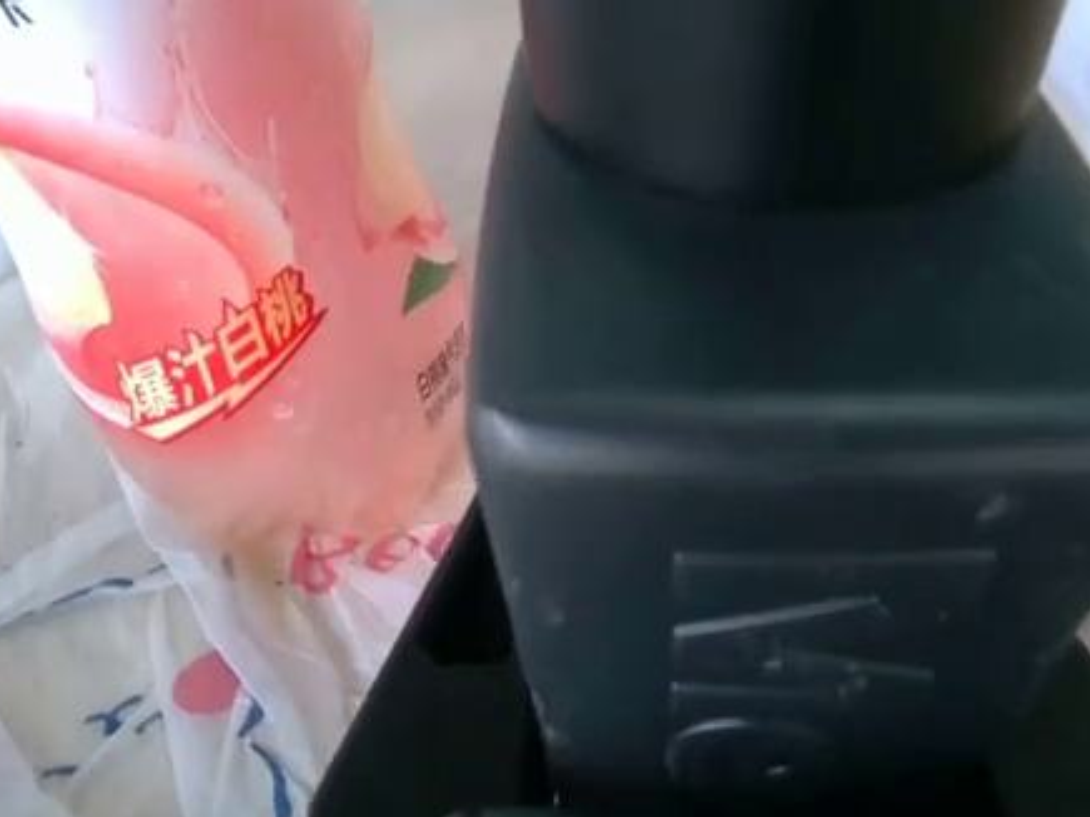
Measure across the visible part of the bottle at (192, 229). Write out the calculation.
Actual span ≈ 5.7 cm
Edges: (37, 321), (389, 113)
Apparent span = √((389 − 37)² + (321 − 113)²) = 409 px
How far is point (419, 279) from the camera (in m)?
0.128
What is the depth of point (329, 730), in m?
0.130
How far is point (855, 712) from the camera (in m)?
0.060
